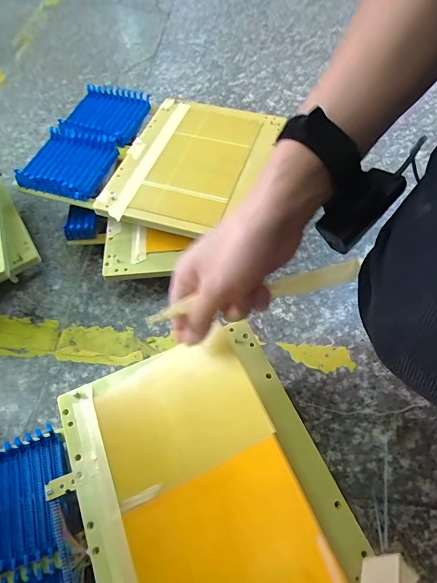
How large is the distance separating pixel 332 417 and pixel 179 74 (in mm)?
742

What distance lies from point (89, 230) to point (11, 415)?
0.251 meters

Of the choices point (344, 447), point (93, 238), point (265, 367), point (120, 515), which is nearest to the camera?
point (120, 515)

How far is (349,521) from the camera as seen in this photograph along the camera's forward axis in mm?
289

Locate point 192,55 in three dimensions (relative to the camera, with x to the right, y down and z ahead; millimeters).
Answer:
(-57, -524, 827)

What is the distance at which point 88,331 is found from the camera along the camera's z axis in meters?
0.485

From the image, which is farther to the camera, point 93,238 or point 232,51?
point 232,51

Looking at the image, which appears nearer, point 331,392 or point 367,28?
point 367,28

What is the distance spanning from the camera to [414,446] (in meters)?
0.397

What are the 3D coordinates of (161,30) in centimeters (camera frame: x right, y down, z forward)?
(-13.8, -62.8, 89.7)

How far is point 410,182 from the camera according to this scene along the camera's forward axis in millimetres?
611

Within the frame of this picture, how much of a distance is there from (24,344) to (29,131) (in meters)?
0.454

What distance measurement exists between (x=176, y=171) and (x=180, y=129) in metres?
0.093

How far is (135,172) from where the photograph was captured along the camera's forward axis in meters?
0.506

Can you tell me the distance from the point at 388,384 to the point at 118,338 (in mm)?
332

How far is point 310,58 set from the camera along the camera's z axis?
31.78 inches

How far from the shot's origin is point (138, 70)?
82.6 centimetres

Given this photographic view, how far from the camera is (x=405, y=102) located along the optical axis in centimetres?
27.7

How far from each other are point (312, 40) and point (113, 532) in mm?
980

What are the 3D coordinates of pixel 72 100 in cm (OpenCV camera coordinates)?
(-30.1, -39.3, 76.5)

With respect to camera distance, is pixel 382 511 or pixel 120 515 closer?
pixel 120 515

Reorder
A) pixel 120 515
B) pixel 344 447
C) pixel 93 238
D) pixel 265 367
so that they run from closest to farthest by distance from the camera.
1. pixel 120 515
2. pixel 265 367
3. pixel 344 447
4. pixel 93 238

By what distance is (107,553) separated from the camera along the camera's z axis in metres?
0.283
